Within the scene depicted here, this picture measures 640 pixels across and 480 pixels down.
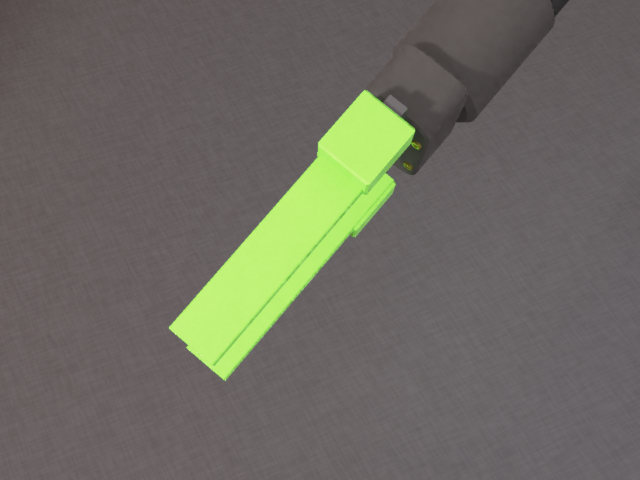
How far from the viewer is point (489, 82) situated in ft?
1.57

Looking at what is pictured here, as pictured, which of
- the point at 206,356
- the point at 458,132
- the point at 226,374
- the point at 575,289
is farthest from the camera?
the point at 458,132

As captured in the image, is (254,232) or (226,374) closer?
(254,232)

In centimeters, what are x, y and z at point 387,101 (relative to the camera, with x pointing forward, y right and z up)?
(44.1, 2.8, 5.7)

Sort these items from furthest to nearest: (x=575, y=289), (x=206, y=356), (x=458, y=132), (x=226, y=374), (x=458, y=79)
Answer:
(x=458, y=132) → (x=575, y=289) → (x=226, y=374) → (x=458, y=79) → (x=206, y=356)

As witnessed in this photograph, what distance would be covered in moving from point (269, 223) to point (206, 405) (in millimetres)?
370

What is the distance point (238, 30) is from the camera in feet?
3.43

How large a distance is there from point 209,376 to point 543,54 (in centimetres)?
47.8

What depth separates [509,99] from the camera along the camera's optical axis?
100.1 centimetres

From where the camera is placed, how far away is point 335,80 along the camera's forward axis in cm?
100.6

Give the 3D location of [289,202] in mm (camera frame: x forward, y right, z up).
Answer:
(440, -12, 15)

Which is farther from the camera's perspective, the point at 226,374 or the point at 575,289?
the point at 575,289

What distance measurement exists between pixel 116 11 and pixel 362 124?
2.228 feet

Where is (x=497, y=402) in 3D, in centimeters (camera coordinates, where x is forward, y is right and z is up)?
(79.3, 13.0, -11.9)

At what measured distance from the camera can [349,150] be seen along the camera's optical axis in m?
0.43

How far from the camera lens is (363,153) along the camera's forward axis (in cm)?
43.3

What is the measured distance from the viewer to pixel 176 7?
1063 mm

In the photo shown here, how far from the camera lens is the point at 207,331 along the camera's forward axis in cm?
42.8

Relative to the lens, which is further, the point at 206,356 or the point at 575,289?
the point at 575,289

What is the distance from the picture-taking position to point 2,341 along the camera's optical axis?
2.644 ft

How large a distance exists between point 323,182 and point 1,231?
0.50 m

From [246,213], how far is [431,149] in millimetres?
421

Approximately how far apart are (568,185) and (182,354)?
0.37 metres
